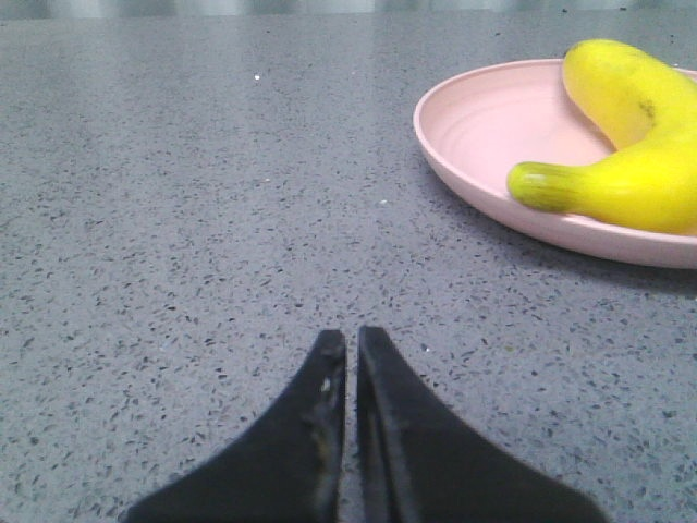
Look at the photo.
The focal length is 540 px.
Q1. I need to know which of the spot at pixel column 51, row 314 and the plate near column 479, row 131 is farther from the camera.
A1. plate near column 479, row 131

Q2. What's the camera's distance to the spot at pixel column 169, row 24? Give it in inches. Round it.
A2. 22

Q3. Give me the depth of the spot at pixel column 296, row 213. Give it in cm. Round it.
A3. 25

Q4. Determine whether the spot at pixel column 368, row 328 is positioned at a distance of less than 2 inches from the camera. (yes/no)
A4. No.

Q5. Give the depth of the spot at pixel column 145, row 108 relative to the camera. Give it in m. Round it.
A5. 0.36

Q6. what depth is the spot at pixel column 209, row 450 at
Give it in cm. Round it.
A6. 15

